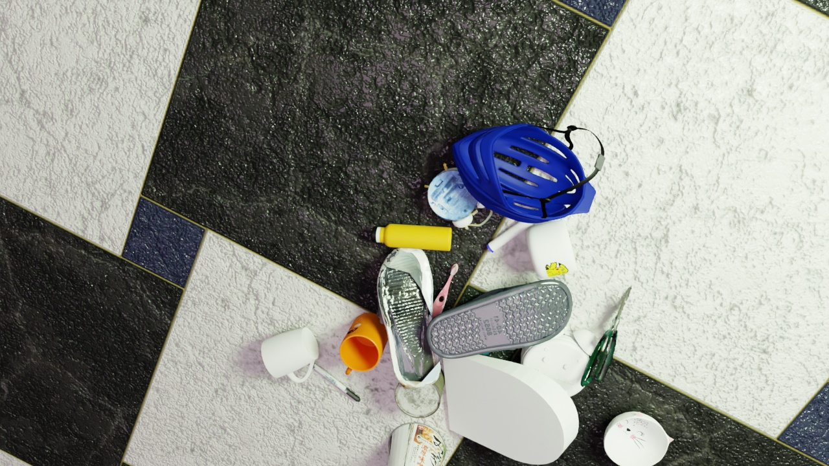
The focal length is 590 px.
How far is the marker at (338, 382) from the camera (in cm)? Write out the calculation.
Opposite edges: (313, 365), (359, 400)
True size across the line of sight ≈ 12.0 cm
Size in pixels = √((359 - 313)² + (400 - 365)²) = 58 px
Distance from the camera = focal length × true size / size in pixels = 590 × 12.0 / 58 = 122.1 cm
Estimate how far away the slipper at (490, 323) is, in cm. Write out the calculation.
Opposite edges: (426, 335), (572, 305)
True size across the line of sight ≈ 27.0 cm
Size in pixels = √((572 - 426)² + (335 - 305)²) = 149 px
Distance from the camera = focal length × true size / size in pixels = 590 × 27.0 / 149 = 106.9 cm
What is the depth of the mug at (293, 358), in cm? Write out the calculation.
Opposite edges: (260, 354), (319, 354)
True size across the line of sight ≈ 11.7 cm
Size in pixels = 319 - 260 = 59 px
Distance from the camera = focal length × true size / size in pixels = 590 × 11.7 / 59 = 117.0 cm
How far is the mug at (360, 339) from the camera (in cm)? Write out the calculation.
Opposite edges: (378, 316), (346, 374)
True size across the line of sight ≈ 12.7 cm
Size in pixels = √((378 - 346)² + (374 - 316)²) = 66 px
Distance from the camera = focal length × true size / size in pixels = 590 × 12.7 / 66 = 113.5 cm
